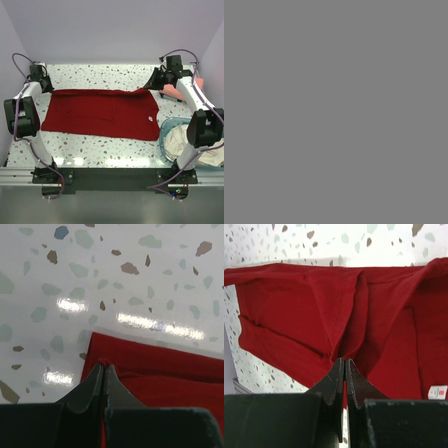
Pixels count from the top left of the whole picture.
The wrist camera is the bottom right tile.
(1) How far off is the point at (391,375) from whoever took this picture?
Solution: 0.303 metres, roughly.
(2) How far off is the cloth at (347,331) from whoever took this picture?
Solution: 0.265 metres, roughly.
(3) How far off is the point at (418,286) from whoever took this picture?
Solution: 0.242 metres, roughly.
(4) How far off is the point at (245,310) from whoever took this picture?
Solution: 0.593 metres, roughly.
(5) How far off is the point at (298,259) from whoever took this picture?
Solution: 0.387 metres, roughly.
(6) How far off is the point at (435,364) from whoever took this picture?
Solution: 0.262 metres, roughly.
